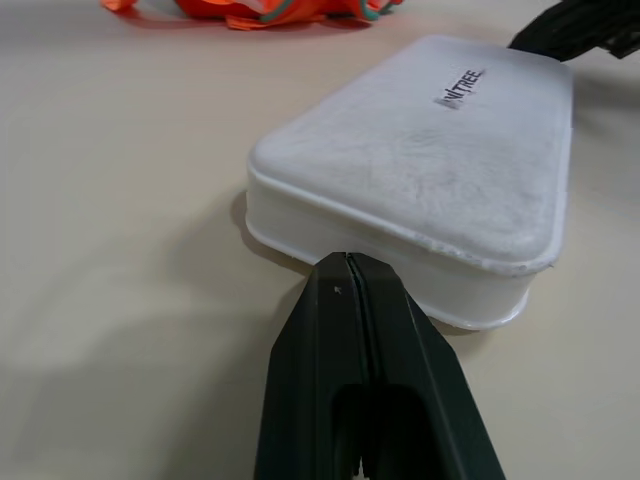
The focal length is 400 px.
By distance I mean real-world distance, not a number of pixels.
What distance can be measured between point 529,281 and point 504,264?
0.01 meters

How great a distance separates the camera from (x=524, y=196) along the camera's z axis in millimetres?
100

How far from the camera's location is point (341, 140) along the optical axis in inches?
4.45

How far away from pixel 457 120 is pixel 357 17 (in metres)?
0.25

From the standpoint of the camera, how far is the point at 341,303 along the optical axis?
69mm

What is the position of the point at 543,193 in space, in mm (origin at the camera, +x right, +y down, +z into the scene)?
(59, -13, 102)

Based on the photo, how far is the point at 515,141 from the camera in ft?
0.41

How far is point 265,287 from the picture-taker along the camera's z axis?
112 mm

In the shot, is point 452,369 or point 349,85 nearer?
point 452,369

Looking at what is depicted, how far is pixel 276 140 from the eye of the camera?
0.11m

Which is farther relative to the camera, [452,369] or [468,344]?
[468,344]

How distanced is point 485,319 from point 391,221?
0.112ft

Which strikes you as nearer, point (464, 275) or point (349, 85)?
point (464, 275)

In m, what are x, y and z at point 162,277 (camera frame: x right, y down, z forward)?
(-0.044, 0.010, 0.109)

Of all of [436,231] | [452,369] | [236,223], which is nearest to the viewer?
[452,369]

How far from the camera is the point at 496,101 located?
0.15 metres

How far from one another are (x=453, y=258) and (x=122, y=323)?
8.1 centimetres

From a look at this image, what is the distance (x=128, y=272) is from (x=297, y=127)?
6.4cm

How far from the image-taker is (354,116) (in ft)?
0.41

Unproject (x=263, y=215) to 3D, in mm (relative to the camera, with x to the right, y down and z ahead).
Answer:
(-16, -7, 108)

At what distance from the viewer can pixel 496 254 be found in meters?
0.08

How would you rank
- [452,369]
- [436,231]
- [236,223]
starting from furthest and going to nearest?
[236,223] → [436,231] → [452,369]

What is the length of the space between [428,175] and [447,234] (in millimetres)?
22
